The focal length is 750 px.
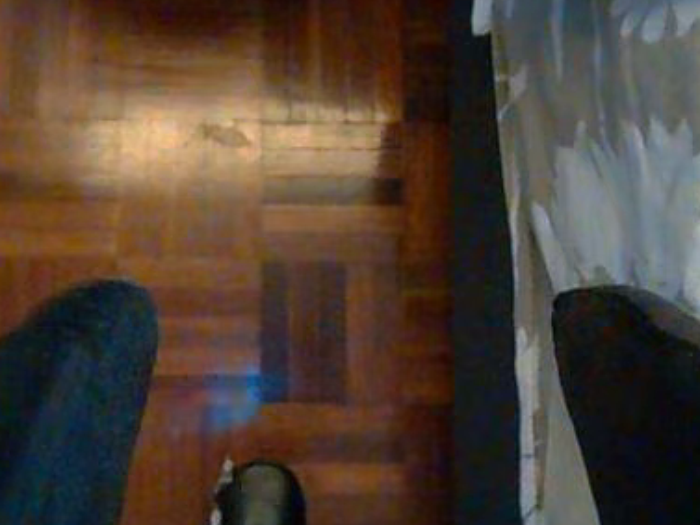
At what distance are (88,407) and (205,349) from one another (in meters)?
0.613

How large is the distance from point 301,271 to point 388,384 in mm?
131

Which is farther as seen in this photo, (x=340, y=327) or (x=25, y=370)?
(x=340, y=327)

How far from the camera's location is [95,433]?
0.074 meters

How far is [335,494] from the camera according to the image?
2.215 ft

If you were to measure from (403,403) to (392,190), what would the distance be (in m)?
0.196

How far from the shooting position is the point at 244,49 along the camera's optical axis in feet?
2.260

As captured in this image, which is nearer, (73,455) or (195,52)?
(73,455)

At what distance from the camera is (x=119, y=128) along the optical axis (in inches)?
26.59

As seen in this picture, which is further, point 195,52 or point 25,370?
point 195,52

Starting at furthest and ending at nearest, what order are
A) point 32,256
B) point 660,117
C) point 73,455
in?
point 32,256 > point 660,117 > point 73,455

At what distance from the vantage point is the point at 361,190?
68.7 cm

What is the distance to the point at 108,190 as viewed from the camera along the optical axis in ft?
2.204

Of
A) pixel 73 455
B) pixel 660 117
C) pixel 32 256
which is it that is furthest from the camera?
pixel 32 256

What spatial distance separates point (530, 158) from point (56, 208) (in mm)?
445

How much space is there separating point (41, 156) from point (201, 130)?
0.147 m

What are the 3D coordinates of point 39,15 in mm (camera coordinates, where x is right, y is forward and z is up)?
(-289, 678, 229)

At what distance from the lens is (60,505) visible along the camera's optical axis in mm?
64

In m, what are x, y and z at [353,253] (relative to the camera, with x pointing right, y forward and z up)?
(0.001, 0.682, 0.007)

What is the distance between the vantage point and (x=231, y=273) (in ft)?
2.216

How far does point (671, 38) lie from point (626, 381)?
238 millimetres

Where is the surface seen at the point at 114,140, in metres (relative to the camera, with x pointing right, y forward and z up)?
(-0.218, 0.675, 0.112)

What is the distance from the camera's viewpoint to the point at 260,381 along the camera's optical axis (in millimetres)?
671
